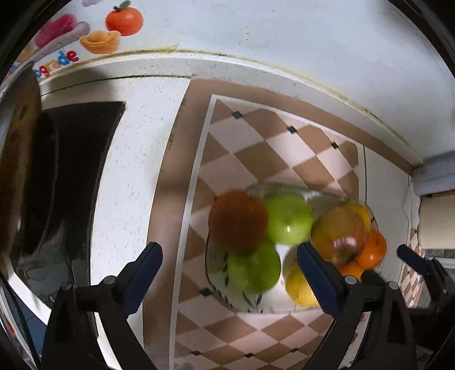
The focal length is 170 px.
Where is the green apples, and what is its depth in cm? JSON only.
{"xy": [287, 219], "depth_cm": 16.0}
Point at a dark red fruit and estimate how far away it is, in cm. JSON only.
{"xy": [237, 220], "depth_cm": 13.4}
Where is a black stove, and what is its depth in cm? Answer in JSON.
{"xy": [82, 159], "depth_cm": 18.7}
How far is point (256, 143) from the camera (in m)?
0.224
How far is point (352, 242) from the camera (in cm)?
12.9
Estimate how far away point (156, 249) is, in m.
0.101
